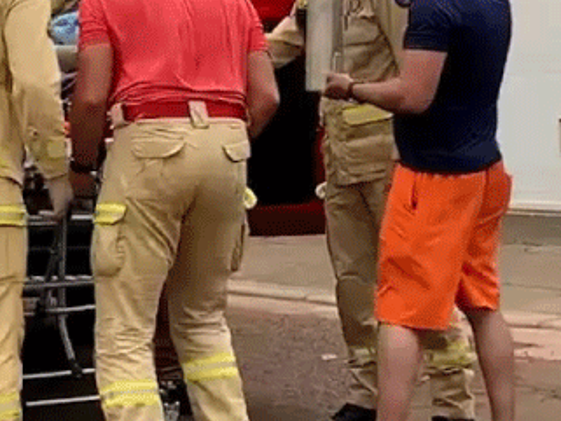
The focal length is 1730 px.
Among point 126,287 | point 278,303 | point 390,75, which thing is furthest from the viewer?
point 278,303

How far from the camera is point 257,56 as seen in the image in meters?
5.11

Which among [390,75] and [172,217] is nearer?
[172,217]

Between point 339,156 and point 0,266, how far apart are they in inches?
62.2

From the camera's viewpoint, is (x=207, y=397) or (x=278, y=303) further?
(x=278, y=303)

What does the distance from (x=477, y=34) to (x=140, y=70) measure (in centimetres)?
110

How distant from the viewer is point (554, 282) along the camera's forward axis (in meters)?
9.49

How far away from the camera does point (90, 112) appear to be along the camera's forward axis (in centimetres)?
485

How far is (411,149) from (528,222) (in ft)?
18.7

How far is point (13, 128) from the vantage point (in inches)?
191

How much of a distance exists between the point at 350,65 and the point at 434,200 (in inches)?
32.9

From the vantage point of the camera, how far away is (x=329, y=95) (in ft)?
17.1

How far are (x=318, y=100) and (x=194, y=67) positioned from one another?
1.84 metres

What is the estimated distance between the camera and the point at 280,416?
21.2 feet

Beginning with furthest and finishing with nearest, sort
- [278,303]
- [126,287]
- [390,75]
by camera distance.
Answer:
1. [278,303]
2. [390,75]
3. [126,287]

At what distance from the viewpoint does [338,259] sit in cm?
607

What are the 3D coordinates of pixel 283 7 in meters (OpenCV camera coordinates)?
(0.01, -0.83, 7.09)

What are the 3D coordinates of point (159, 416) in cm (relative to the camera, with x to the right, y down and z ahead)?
(-34, 58, 484)

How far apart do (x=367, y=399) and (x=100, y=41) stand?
186 centimetres

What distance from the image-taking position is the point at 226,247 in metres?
4.99

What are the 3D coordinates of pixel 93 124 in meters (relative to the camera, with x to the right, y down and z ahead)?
(-0.53, -0.24, 4.89)

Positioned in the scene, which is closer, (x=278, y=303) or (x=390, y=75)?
(x=390, y=75)

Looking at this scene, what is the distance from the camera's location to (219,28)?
4936mm
